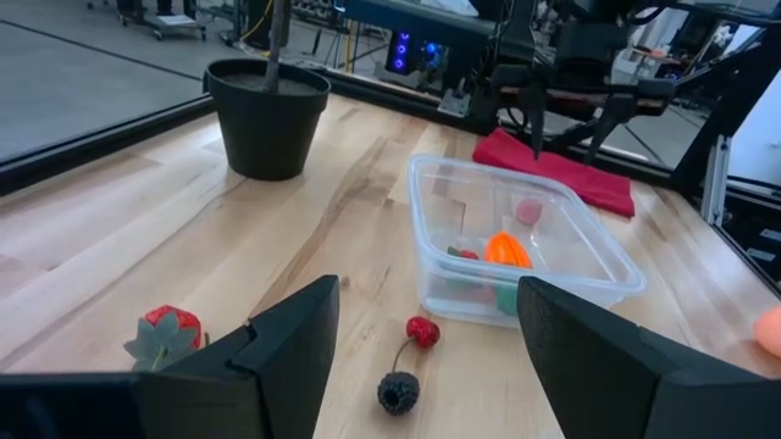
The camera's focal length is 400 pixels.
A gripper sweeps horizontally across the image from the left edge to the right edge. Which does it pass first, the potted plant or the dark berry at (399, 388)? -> The potted plant
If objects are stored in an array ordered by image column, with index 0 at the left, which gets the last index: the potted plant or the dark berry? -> The dark berry
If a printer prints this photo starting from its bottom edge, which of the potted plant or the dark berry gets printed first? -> The dark berry
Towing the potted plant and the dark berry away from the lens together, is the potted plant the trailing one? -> No
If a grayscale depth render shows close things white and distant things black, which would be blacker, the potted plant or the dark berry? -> The potted plant
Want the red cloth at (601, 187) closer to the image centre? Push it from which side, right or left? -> Right
